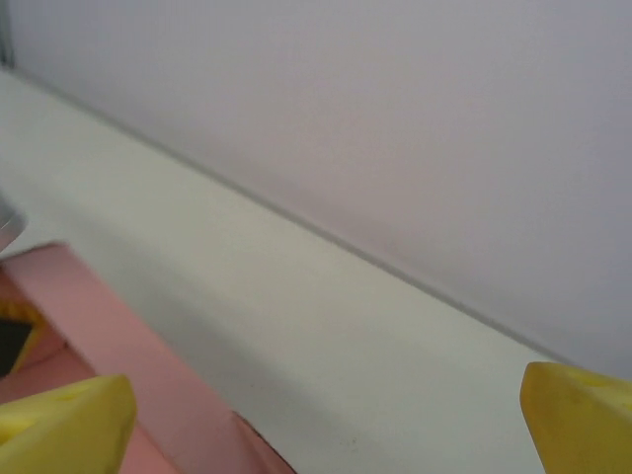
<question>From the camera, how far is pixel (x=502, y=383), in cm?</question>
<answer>~49.0 cm.</answer>
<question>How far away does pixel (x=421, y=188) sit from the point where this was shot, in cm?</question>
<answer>~50.1 cm.</answer>
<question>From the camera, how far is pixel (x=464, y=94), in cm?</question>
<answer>~42.4 cm.</answer>
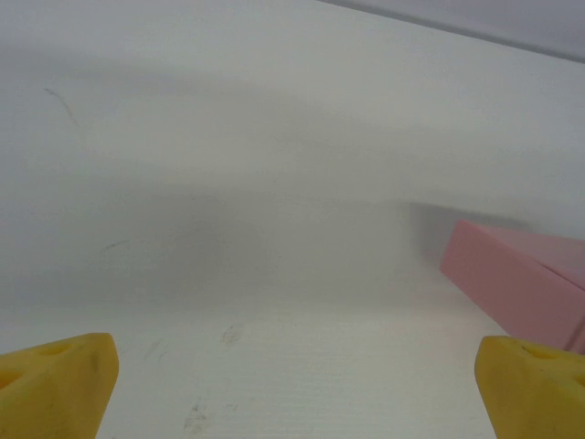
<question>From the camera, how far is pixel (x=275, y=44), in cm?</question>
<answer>~37.3 cm.</answer>
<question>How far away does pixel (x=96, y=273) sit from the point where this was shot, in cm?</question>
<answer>~23.3 cm.</answer>
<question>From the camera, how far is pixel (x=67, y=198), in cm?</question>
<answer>~24.9 cm.</answer>
